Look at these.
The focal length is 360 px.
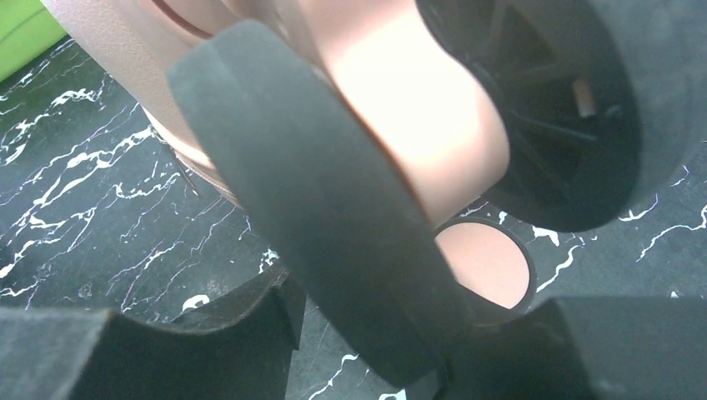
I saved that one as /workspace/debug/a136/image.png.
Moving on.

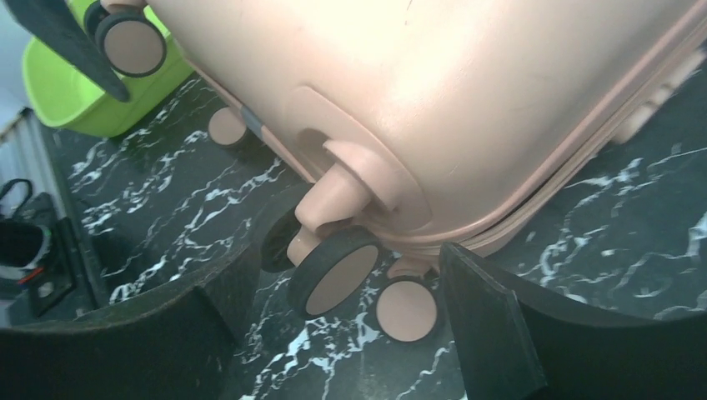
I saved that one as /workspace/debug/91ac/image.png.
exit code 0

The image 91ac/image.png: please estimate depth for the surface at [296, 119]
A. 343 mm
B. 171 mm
B.
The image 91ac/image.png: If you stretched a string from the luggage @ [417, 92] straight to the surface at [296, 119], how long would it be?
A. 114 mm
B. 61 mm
B.
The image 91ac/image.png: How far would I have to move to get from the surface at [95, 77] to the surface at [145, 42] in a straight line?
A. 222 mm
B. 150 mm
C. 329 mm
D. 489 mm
B.
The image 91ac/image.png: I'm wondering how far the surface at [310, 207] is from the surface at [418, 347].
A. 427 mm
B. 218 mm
B.
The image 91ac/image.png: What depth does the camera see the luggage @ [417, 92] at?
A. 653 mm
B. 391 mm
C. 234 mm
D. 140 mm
D.
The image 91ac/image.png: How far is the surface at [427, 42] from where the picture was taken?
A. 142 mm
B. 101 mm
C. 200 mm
A.
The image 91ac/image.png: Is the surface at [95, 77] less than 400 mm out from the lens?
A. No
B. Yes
B.
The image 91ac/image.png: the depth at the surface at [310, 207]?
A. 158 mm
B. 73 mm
A.
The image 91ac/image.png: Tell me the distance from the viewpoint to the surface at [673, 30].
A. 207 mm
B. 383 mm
A.
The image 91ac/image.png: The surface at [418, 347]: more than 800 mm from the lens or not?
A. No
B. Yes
A.
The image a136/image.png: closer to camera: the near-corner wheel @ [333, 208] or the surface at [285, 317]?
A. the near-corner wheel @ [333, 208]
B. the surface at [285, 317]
A.
